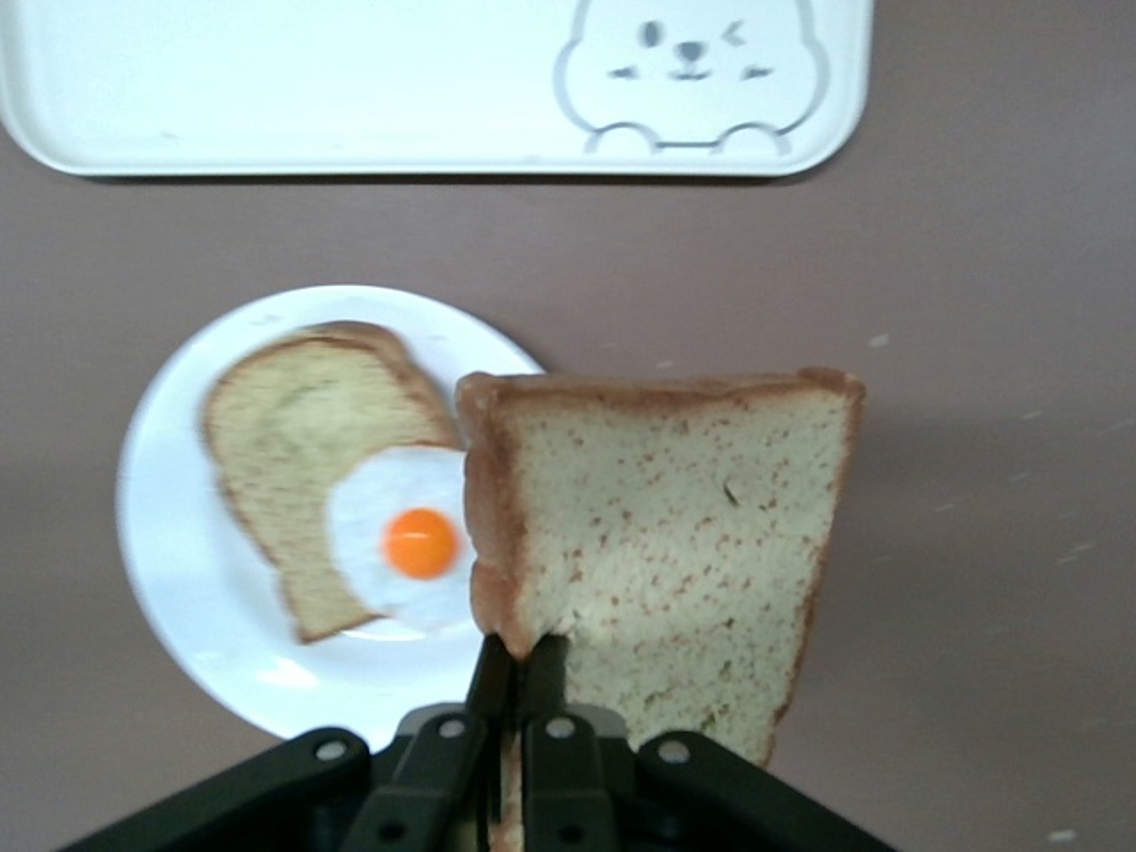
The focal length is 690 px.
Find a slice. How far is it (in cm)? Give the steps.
Pixel: (648, 519)
Edge pixels: (475, 571), (821, 565)
Span in the image = √((821 - 475)² + (571 - 565)²) = 346 px
Real span ≈ 8.3 cm
Depth = focal length × real span / span in the image = 690 × 8.3 / 346 = 16.6 cm
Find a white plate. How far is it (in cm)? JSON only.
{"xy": [203, 584], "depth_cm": 33.5}
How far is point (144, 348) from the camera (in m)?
0.341
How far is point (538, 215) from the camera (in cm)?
31.9
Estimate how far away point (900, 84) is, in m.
0.300
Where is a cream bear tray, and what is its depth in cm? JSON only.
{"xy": [116, 87], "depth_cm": 31.5}
